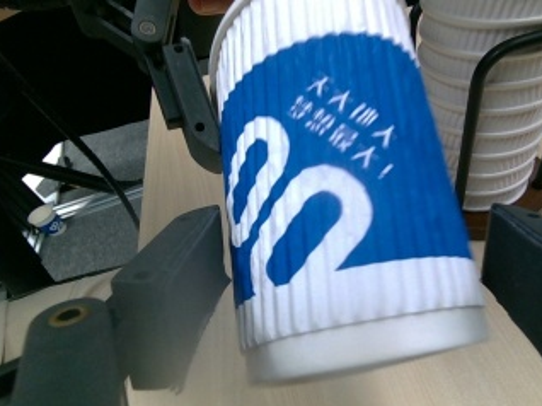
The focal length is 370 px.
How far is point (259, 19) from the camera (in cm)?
9.2
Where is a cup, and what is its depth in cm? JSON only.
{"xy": [358, 294], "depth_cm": 6.9}
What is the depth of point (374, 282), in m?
0.069
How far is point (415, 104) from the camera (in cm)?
8.3
